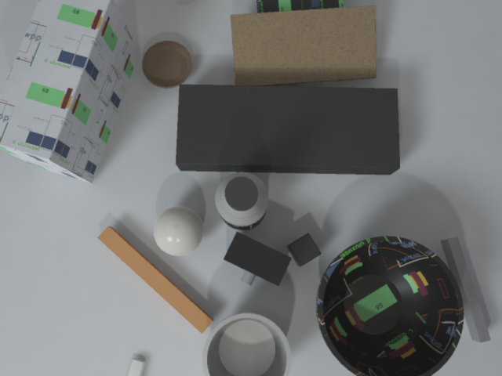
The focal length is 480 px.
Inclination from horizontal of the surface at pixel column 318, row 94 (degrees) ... 0
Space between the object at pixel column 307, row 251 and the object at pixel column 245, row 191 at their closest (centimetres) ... 4
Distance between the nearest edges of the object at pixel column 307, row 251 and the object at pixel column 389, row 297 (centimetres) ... 2
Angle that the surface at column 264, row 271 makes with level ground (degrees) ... 0
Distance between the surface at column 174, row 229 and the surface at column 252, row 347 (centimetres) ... 15
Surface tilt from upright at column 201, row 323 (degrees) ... 90
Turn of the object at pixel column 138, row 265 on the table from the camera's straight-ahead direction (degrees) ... 50
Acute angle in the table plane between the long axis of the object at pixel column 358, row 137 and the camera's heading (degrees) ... 90
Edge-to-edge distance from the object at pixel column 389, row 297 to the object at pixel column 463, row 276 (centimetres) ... 3
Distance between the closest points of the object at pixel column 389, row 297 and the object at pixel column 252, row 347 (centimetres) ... 3
